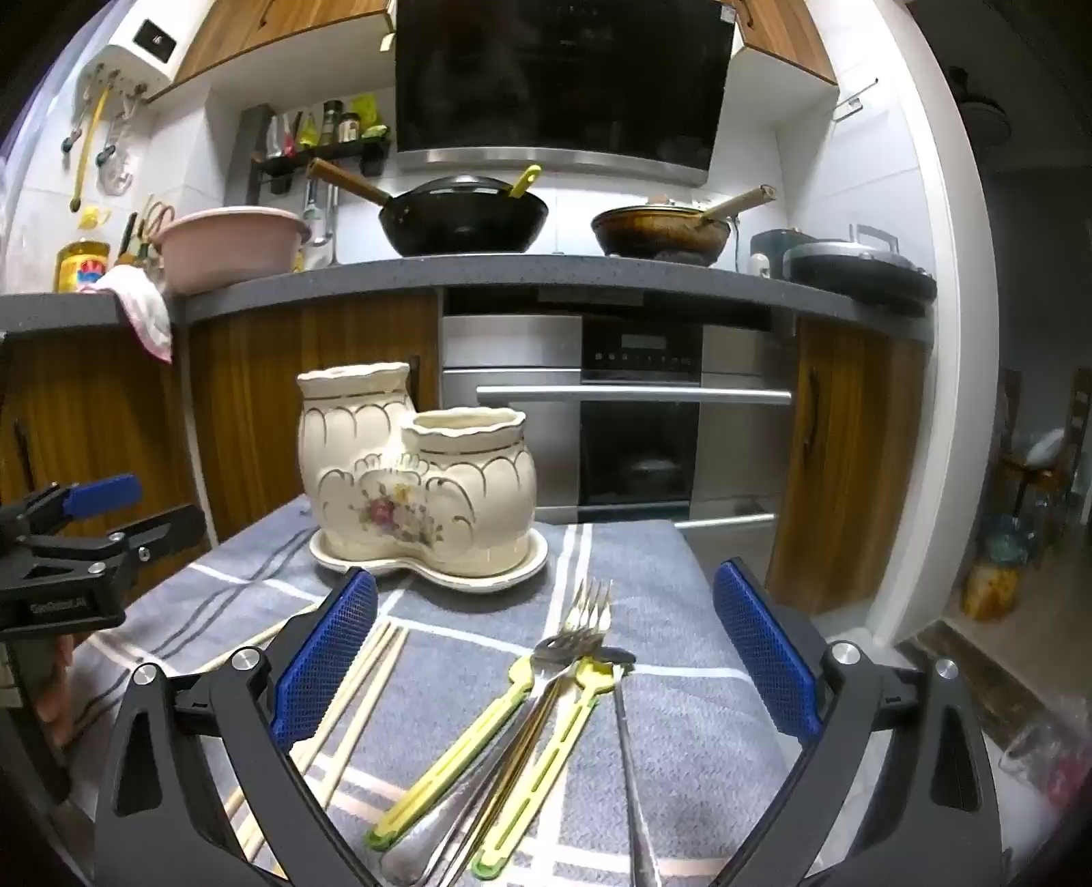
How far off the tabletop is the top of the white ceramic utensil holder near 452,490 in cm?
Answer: Approximately 14.8 centimetres.
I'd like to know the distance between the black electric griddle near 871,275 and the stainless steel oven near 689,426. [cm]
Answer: Approximately 46.5 centimetres.
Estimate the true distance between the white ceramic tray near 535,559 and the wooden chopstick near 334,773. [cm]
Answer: Approximately 19.1 centimetres.
